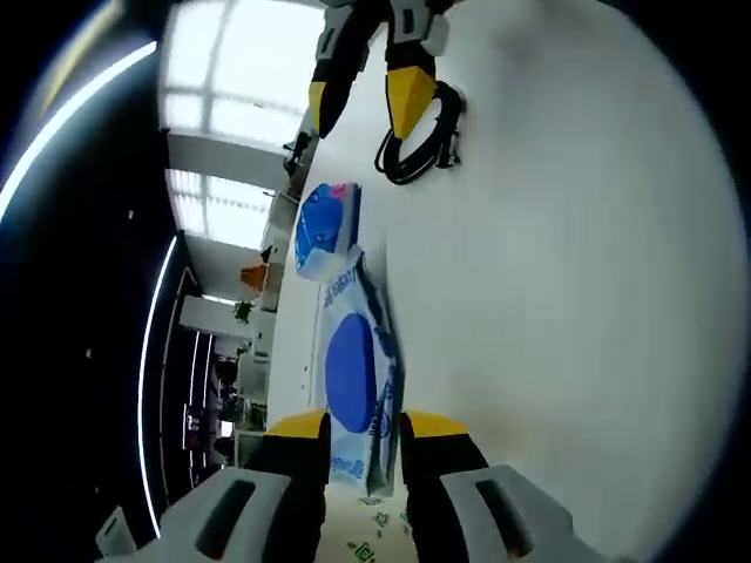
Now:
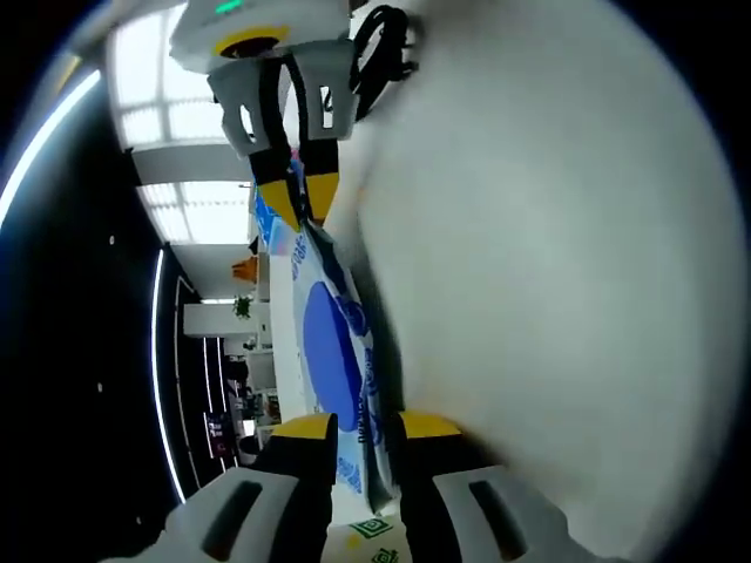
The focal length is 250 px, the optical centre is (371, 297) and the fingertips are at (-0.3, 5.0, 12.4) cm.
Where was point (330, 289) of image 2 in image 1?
[370, 322]
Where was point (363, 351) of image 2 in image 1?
[386, 367]
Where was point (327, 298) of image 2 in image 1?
[360, 328]
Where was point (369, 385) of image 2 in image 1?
[389, 391]
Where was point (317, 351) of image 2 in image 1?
[339, 367]
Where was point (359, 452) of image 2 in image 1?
[366, 445]
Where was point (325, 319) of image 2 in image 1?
[355, 343]
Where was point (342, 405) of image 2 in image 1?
[354, 412]
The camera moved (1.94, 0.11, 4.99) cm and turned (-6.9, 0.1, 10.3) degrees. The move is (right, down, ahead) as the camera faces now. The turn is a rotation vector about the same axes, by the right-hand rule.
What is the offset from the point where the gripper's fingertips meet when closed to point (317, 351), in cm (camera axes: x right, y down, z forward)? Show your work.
Match in image 1: (339, 367)
Lens distortion: small
Without the rotation = (339, 367) rotated by (6.9, -0.1, -10.3) degrees = (349, 340)
Shift in x = 349 - 317 = 32 px
Pixels from centre = 349 - 371 = -22 px
Depth = (focal length · move right - pixels from centre · move ahead) / shift = (250 · 1.94 - (-22) · 4.99) / 32 = (485 - (-109.78)) / 32 = 594.78 / 32 = 18.6 cm
Right of the camera ≈ -4.2 cm
Down from the camera ≈ 4.2 cm
From the fingertips = (right, down, depth) - fingertips = (-4.2, 4.2, 18.6) - (-0.3, 5.0, 12.4) = (-3.9, -0.8, 6.2) cm
If I closed now, would that point be between the fingertips? no
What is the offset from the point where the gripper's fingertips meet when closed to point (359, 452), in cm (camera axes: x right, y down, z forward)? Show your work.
Match in image 1: (366, 445)
Lens distortion: too large to triangulate
Estimated depth ≈ 14.4 cm
Right of the camera ≈ -0.8 cm
Down from the camera ≈ 10.4 cm
From the fingertips = (right, down, depth) - fingertips = (-0.8, 10.4, 14.4) - (-0.3, 5.0, 12.4) = (-0.5, 5.4, 2.0) cm
If I closed now, would that point be between the fingertips? no
